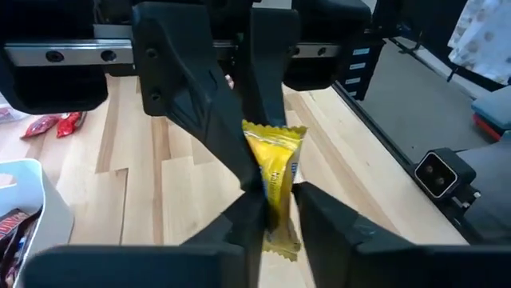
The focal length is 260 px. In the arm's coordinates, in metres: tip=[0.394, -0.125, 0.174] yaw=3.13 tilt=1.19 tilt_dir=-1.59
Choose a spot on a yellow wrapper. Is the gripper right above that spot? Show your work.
Yellow wrapper: pixel (279, 220)
Spot straight below the gripper: (281, 191)
Offset right in the picture ~ -0.002 m
Offset up in the picture ~ -0.015 m
Picture right, in the arm's axes = (cos(yaw), sin(yaw)) = (cos(3.13), sin(3.13)) = (-1.000, 0.012)
Picture up, in the arm's axes = (-sin(yaw), cos(yaw)) = (-0.012, -1.000)
Move = offset right * picture right + offset up * picture up = -0.002 * (-1.000, 0.012) + (-0.015) * (-0.012, -1.000) = (0.002, 0.015) m
Goal = tip + move = (0.394, -0.125) + (0.002, 0.015) = (0.396, -0.110) m
Length of the move = sqrt(0.002**2 + 0.015**2) = 0.015 m
Lined up (within 0.02 m)? 0.015 < 0.02, so yes
